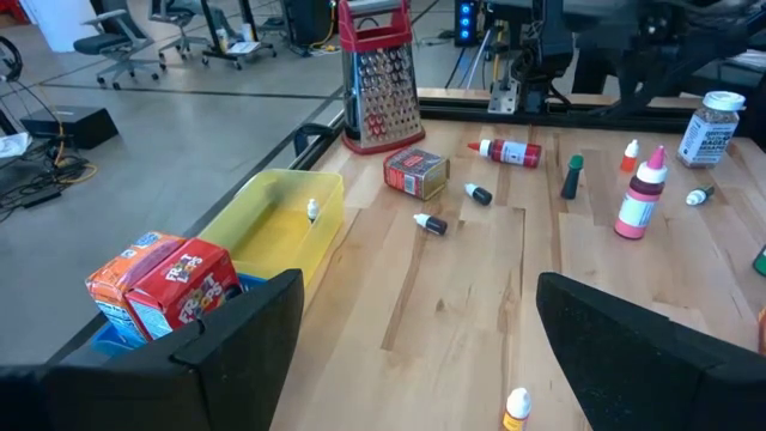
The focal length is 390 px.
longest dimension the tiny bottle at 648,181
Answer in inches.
3.9 in
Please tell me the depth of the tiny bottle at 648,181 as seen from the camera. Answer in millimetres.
387 mm
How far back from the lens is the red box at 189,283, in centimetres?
30.2 cm
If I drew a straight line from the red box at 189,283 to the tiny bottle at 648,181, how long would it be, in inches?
17.1 in
